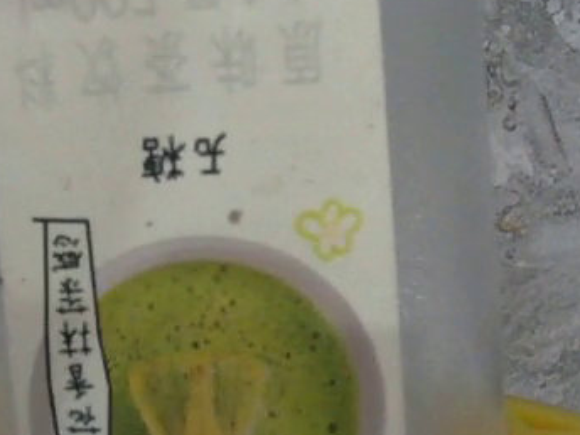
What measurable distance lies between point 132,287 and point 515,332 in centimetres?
7.9

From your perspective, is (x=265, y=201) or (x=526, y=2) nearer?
(x=265, y=201)

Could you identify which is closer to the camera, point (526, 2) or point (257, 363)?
point (257, 363)

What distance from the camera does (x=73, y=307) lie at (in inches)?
2.54

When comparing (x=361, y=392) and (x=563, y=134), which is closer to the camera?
(x=361, y=392)

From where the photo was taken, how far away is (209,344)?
6.4 cm

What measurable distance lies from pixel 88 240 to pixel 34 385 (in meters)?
0.017

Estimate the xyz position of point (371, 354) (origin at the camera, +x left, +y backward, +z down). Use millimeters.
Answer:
(-8, -66, 13)

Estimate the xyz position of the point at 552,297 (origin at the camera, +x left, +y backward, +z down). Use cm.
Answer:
(-4.5, -12.1, 1.4)

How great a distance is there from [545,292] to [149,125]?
85 mm

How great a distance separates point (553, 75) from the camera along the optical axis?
0.117 metres

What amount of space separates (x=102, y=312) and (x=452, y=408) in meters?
0.037

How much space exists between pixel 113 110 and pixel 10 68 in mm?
11

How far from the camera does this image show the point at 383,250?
0.065m

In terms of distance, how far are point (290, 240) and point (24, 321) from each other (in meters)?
0.029

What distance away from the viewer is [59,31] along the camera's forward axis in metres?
0.059

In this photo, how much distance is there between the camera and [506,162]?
4.61 inches

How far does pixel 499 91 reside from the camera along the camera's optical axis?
115mm

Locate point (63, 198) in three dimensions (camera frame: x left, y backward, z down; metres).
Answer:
(0.022, -0.062, -0.002)

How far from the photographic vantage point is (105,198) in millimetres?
62

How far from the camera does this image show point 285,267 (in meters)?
0.064
